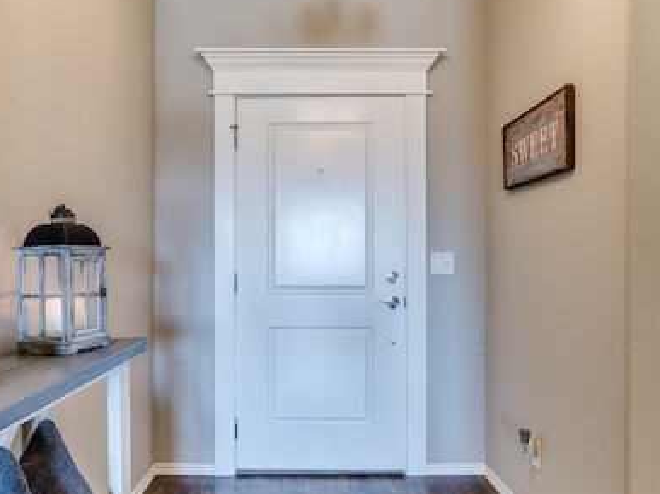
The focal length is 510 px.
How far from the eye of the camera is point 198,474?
258 cm

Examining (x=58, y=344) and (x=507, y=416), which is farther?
(x=507, y=416)

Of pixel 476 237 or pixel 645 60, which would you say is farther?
pixel 476 237

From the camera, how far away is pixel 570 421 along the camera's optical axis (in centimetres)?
179

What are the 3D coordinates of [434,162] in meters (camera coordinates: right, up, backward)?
(0.54, 0.43, -2.72)

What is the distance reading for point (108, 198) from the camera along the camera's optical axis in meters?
2.02

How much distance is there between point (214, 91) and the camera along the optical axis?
2.65m

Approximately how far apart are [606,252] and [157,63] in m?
2.28

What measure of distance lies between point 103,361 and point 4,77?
80 cm

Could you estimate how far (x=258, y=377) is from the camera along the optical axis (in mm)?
2615

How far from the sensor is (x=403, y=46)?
8.95ft

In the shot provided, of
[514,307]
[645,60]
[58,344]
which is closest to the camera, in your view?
[58,344]

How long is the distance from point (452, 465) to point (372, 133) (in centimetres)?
178

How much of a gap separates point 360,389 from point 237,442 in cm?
70

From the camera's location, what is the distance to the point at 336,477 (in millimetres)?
2570

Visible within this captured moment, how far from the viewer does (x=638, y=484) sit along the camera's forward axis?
146 centimetres

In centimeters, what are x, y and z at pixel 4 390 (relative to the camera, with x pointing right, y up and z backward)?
(-59, -26, -89)

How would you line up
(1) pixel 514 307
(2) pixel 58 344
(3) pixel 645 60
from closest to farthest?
(2) pixel 58 344 → (3) pixel 645 60 → (1) pixel 514 307

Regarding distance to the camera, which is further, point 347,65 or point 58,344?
point 347,65

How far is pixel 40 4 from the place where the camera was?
5.00 feet

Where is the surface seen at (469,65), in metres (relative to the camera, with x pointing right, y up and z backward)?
(0.73, 0.94, -2.75)

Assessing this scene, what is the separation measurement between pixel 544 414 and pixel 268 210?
5.16 feet

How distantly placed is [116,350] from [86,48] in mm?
1157
